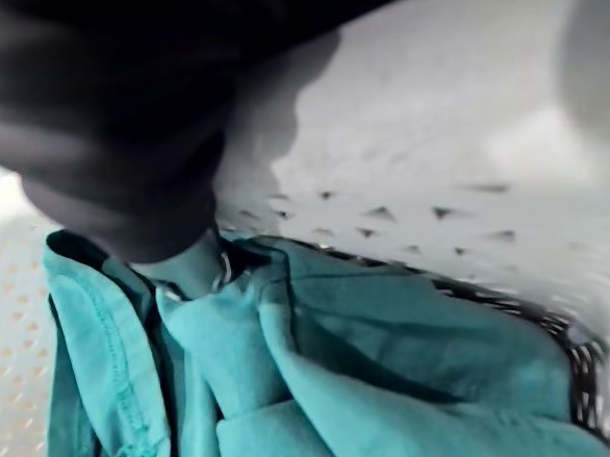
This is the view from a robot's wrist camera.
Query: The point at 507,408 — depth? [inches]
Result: 3.7 in
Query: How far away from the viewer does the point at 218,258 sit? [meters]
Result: 0.096 m
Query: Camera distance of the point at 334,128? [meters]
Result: 0.067 m
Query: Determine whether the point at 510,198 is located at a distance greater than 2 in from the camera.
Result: yes
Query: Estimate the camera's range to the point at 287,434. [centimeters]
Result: 9.0 cm
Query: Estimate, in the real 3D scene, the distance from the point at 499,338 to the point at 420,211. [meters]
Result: 0.056 m
